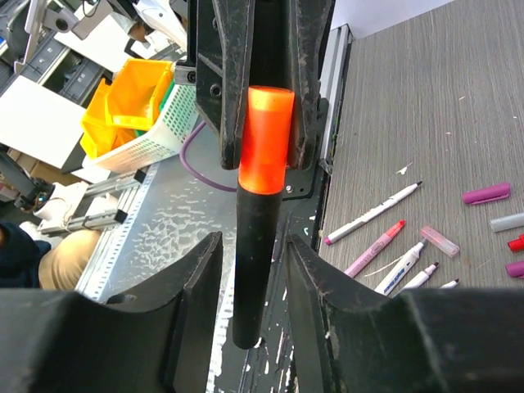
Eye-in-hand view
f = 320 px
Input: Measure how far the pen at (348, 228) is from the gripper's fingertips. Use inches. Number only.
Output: 10.8
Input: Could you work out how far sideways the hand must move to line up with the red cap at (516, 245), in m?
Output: right by 0.236
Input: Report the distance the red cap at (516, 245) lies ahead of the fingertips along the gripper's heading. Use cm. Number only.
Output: 7.1
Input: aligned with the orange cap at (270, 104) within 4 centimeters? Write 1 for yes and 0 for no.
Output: 0
